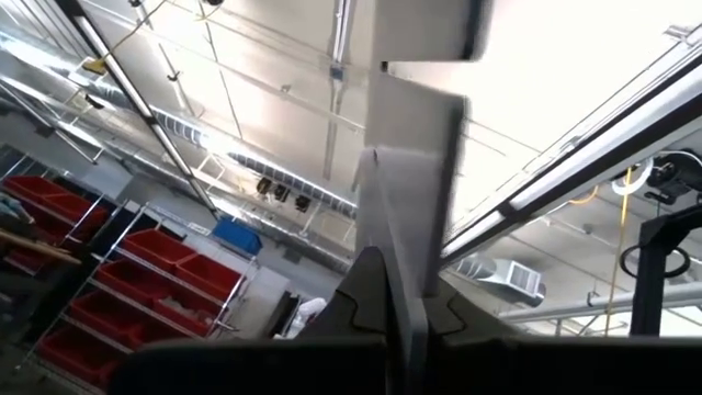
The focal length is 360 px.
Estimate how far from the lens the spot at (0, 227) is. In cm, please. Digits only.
265.2
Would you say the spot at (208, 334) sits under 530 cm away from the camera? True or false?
True
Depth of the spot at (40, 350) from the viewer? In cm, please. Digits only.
277.6
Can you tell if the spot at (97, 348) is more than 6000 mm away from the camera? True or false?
False
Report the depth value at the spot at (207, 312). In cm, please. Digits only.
320.2
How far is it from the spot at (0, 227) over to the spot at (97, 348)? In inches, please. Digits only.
46.5
